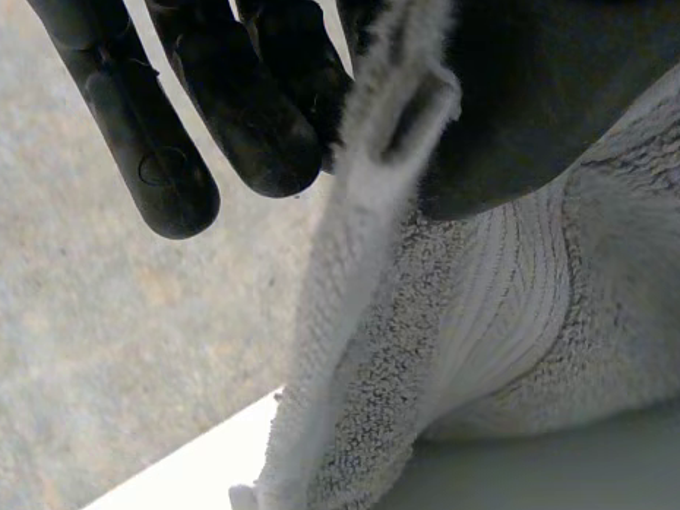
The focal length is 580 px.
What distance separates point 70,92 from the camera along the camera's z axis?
1.756 feet

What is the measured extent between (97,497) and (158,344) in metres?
0.15

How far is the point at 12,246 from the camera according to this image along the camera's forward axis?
1.720ft

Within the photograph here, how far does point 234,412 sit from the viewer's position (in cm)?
58.9

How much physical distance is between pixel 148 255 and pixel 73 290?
0.07m

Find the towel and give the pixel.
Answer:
(509, 297)

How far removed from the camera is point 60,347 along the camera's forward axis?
539 mm

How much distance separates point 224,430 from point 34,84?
373mm

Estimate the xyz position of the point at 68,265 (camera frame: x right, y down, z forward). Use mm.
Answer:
(-254, 9, 539)

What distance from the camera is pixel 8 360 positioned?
0.53 metres

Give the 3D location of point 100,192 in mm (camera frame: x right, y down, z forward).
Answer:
(-228, -60, 546)

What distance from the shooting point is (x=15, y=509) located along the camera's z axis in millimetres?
532

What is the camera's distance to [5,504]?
0.53 meters

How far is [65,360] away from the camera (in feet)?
1.77

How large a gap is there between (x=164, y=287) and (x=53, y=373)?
0.12 m

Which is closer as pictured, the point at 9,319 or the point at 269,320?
the point at 9,319
